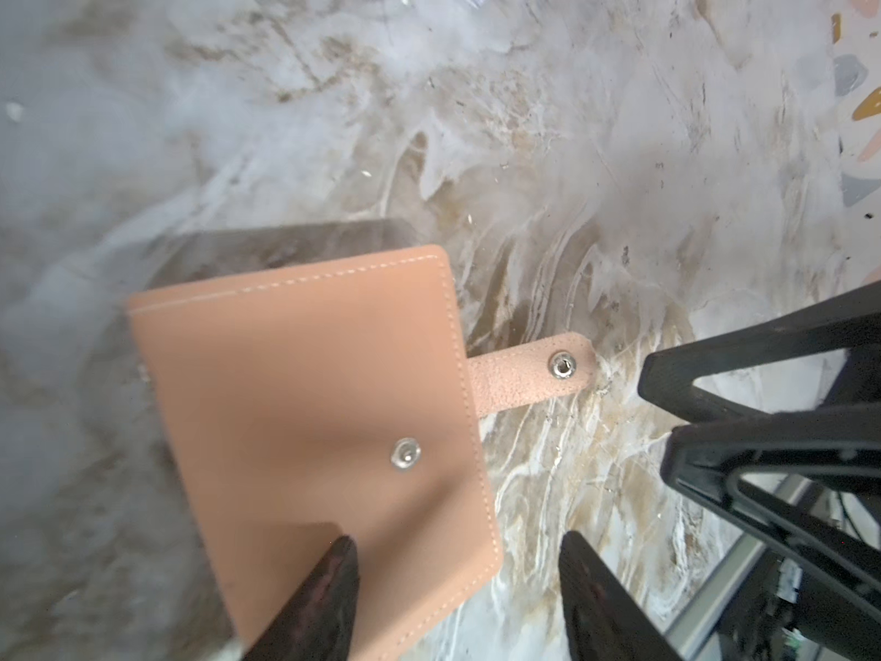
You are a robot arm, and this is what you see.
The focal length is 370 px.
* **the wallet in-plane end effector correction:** 3.1 cm to the left, 4.0 cm up.
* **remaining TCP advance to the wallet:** 1.0 cm.
